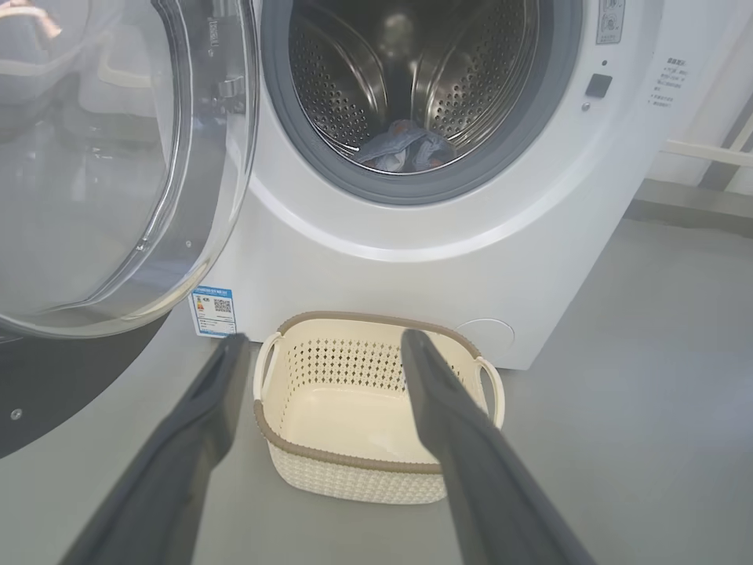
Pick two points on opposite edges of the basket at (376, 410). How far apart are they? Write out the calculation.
Real size ≈ 22.9 cm
Opposite edges: (367, 501), (387, 316)
Size in the image = sqrt((387 - 367)^2 + (501 - 316)^2) = 186 px
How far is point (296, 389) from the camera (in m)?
0.571
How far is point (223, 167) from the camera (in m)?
0.305
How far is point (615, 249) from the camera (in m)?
1.049
